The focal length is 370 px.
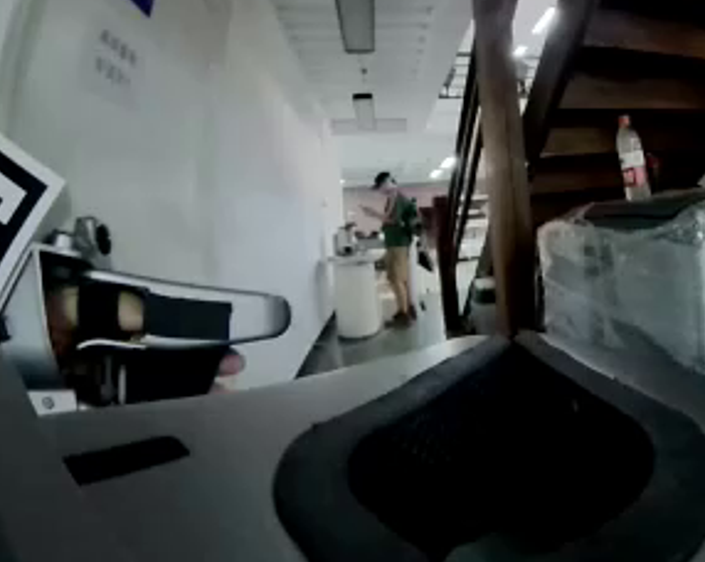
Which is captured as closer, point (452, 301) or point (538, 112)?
point (538, 112)

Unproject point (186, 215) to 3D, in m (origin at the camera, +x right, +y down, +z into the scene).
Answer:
(-0.680, -0.229, 1.590)

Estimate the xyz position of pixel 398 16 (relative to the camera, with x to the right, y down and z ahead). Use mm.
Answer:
(194, -1890, 2308)

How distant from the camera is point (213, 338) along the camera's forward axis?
0.19 m

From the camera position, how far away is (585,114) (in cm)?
119.1

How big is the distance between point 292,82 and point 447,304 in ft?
7.87

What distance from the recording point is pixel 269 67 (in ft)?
7.95

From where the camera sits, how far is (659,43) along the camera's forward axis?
0.79 m

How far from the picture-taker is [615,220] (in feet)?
2.29

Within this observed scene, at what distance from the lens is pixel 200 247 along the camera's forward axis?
68.02 inches

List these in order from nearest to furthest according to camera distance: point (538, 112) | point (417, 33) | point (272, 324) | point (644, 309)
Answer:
point (272, 324) < point (644, 309) < point (538, 112) < point (417, 33)

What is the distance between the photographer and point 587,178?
4.971ft

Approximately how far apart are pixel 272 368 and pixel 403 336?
154.9cm

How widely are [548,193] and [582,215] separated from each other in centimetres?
85.4

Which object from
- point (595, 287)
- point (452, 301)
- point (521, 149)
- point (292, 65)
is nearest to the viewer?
point (595, 287)

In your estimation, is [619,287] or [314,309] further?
[314,309]

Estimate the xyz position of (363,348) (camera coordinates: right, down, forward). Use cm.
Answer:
(8.5, 60.1, 356.4)

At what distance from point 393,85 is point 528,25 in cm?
275.1

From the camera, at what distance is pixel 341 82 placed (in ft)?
12.17

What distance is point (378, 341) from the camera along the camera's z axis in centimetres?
371.0

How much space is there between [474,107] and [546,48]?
89.4cm

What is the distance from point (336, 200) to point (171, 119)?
3573 mm

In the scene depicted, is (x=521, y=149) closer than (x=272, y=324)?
No
